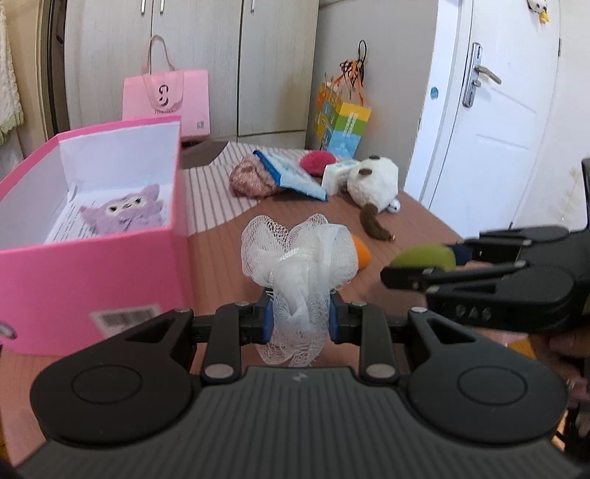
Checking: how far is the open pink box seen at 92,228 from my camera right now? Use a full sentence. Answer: The distance from the camera to the open pink box seen at 92,228 comes out to 26.9 cm.
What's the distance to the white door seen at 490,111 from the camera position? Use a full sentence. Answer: Measured from the camera, the white door seen at 490,111 is 73.5 cm away.
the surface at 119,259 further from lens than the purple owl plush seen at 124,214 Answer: no
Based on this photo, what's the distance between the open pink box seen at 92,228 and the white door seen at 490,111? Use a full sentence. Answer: The straight-line distance between the open pink box seen at 92,228 and the white door seen at 490,111 is 112.1 cm.
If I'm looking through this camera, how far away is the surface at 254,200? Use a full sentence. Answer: By my estimate, the surface at 254,200 is 38.0 cm from the camera.
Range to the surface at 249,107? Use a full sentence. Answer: Along the camera's viewing axis, the surface at 249,107 is 107.7 cm out.
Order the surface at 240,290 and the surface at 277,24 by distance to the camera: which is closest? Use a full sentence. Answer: Looking at the surface at 240,290 and the surface at 277,24, what sits nearer the lens is the surface at 240,290.
